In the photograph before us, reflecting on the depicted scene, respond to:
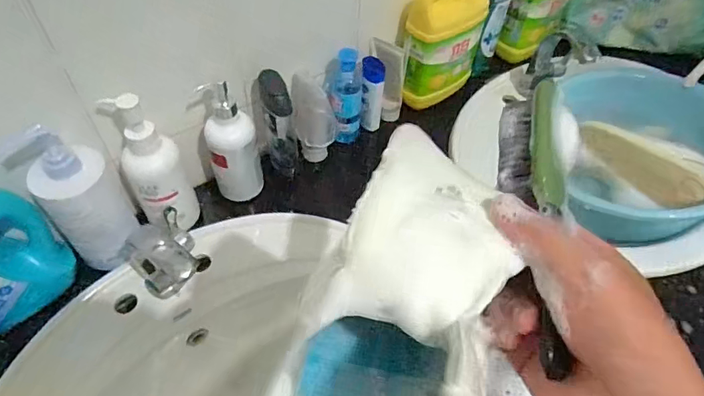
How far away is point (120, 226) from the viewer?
1.951 ft

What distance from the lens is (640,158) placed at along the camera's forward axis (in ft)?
2.349

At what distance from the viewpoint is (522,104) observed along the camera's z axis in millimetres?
291

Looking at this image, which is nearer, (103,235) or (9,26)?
(9,26)

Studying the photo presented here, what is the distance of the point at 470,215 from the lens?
0.241 meters

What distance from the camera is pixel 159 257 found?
0.494 metres

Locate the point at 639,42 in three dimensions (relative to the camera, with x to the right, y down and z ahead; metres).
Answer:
(0.567, -0.307, 0.943)

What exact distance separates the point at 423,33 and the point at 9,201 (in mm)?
588

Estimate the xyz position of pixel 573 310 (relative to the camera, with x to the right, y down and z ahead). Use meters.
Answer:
(0.098, 0.050, 0.211)

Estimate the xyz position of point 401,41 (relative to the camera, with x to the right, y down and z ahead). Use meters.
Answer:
(0.081, -0.257, 0.780)

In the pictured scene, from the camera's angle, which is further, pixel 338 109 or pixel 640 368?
pixel 338 109

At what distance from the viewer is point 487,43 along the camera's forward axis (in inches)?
33.86

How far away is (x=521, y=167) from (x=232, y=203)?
0.519 meters

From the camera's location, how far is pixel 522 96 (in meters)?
0.885

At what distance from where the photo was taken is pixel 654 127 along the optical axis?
0.789 meters

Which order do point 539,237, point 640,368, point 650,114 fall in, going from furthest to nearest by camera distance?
point 650,114
point 539,237
point 640,368

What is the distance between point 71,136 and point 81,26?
0.396 ft

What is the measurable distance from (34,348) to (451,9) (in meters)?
0.711

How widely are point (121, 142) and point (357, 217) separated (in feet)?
1.527

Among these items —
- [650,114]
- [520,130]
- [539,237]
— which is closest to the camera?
[539,237]

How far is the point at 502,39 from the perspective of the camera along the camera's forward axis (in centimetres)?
88.7

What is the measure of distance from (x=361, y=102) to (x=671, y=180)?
0.469 m

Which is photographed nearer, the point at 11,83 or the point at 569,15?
the point at 11,83
